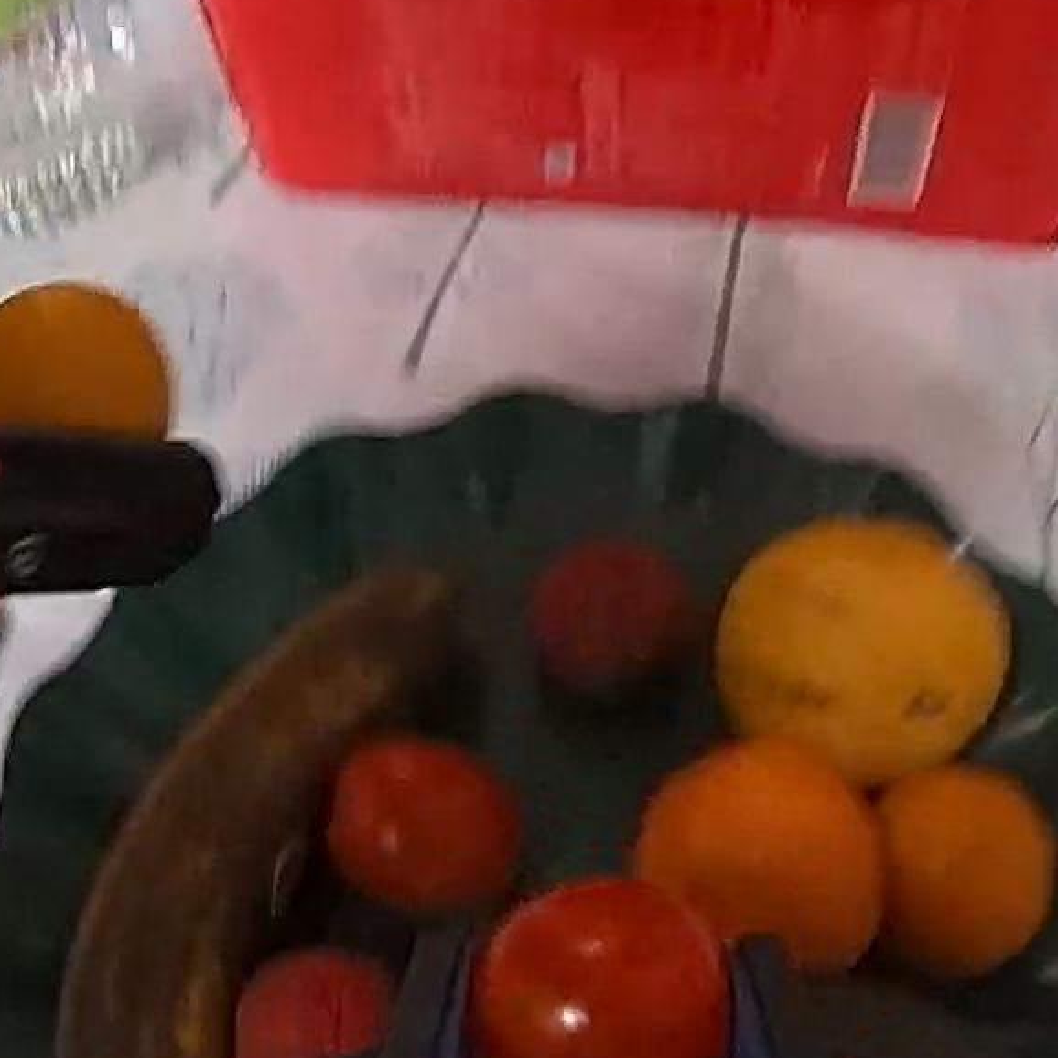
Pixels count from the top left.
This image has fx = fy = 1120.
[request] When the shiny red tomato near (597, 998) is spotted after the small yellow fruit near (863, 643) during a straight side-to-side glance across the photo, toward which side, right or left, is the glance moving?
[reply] left
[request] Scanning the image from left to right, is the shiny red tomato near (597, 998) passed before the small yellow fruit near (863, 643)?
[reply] yes
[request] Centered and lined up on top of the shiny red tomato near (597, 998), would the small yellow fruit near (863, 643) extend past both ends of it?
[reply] yes
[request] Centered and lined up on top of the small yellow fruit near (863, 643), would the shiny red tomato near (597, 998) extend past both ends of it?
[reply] no
